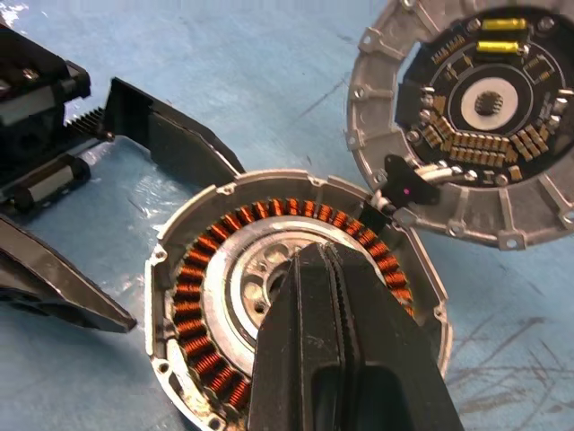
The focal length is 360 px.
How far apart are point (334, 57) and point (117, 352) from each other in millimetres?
231

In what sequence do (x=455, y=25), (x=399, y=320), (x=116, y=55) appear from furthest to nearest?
(x=116, y=55), (x=455, y=25), (x=399, y=320)

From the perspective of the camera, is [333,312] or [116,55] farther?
[116,55]

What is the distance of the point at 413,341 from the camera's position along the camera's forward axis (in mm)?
64

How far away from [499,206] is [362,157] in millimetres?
50

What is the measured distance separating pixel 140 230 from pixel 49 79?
6.7cm

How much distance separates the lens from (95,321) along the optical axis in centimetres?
10.1

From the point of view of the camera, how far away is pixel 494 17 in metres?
0.111

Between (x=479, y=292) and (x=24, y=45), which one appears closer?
(x=24, y=45)

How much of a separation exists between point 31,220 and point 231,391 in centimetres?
11.8

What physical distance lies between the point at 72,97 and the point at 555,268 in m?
0.233

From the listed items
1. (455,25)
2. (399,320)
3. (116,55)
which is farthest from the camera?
(116,55)

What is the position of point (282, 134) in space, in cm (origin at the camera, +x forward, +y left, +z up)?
(20.4, 0.0, 4.7)

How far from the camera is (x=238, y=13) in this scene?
0.915 feet

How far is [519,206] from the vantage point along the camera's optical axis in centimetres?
11.5

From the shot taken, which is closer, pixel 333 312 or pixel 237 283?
pixel 333 312

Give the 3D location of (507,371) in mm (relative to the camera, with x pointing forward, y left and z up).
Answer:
(139, -89, -62)

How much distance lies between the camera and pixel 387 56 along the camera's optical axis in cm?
12.5

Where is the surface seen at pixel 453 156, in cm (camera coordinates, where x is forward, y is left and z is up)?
(12.4, -6.0, 2.1)

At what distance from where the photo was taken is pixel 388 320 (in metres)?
0.067

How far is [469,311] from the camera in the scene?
152mm

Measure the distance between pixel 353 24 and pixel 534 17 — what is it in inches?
8.18

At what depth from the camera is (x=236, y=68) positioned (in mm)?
236
